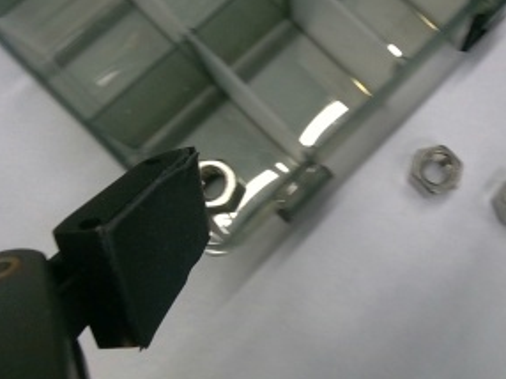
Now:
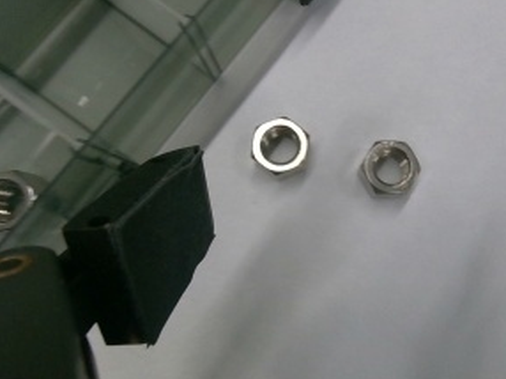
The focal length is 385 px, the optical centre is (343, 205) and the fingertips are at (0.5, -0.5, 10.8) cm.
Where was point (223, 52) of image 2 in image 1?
[398, 85]
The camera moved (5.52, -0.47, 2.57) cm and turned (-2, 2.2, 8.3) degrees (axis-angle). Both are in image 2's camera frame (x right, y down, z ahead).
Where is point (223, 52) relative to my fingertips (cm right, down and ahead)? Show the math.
In image 1: (398, 85)
Lens distortion: small
With the camera's turn undone = (398, 85) rotated by (2, -2.2, -8.3) degrees = (365, 65)
Shift in x = 365 − 223 = 142 px
Pixels from centre = 365 − 343 = 22 px
Depth = (focal length × move right − pixels from centre × move ahead) / shift = (385 × 5.52 − 22 × 2.57) / 142 = (2125.2 − 56.54) / 142 = 2068.66 / 142 = 14.6 cm
Right of the camera = (x − centre x) × depth / focal length = (223 − 343) × 14.6 / 385 = -4.6 cm
Down from the camera = (y − centre y) × depth / focal length = (52 − 205) × 14.6 / 385 = -5.8 cm
From the fingertips = (right, down, depth) − fingertips = (-4.6, -5.8, 14.6) − (0.5, -0.5, 10.8) = (-5.1, -5.3, 3.8) cm
Between the fingers? no
